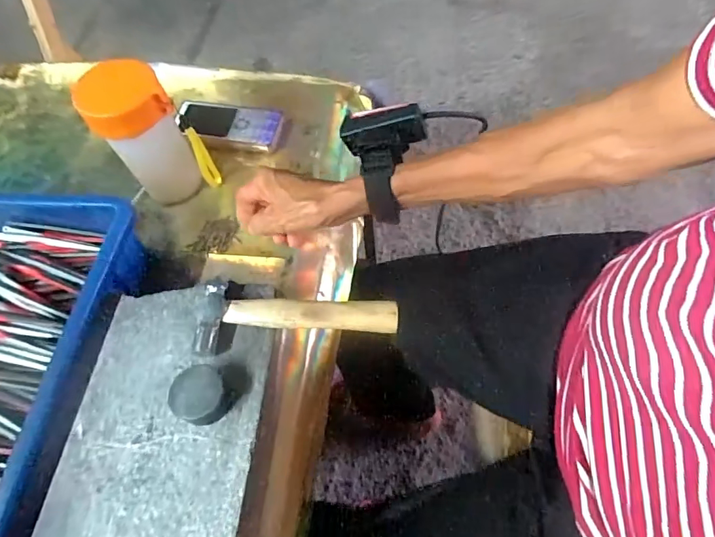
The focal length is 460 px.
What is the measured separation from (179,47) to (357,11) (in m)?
0.55

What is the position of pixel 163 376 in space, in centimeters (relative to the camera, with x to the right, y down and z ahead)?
(-14.4, 8.0, 34.4)

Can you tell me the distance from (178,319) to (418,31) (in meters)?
1.27

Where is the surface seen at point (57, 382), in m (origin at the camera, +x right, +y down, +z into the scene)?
(-0.232, 0.088, 0.360)

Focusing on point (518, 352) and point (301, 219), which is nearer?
point (301, 219)

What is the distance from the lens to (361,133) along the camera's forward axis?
381 mm

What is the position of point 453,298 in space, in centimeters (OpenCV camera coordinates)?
(10.2, 3.2, 49.2)

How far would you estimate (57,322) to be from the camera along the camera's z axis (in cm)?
37.8

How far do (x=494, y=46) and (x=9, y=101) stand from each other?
116.3 centimetres

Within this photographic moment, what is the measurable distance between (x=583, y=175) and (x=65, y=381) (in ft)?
1.36

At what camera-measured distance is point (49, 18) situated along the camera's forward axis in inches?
36.31

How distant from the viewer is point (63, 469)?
0.31 m

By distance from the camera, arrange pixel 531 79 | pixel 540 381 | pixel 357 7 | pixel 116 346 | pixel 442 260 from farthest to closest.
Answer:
pixel 357 7 → pixel 531 79 → pixel 442 260 → pixel 540 381 → pixel 116 346

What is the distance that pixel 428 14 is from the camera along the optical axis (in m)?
1.39

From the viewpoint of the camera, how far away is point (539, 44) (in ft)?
4.19

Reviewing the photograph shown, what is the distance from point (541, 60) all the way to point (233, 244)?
1.13 m

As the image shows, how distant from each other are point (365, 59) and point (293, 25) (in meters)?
0.26

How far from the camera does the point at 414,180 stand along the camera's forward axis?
1.204ft

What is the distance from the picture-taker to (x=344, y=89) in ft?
1.87

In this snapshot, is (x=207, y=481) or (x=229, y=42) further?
(x=229, y=42)

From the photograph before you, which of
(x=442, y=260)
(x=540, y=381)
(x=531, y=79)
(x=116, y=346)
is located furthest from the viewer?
(x=531, y=79)

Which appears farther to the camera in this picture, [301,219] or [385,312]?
[301,219]

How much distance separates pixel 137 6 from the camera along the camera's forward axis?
1392mm
